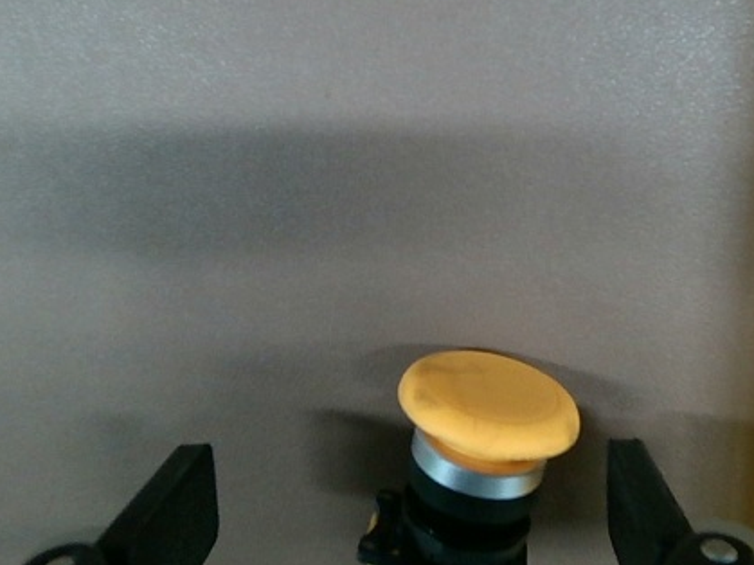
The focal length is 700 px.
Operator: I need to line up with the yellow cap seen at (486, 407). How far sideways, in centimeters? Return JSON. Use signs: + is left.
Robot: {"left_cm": -1.7}
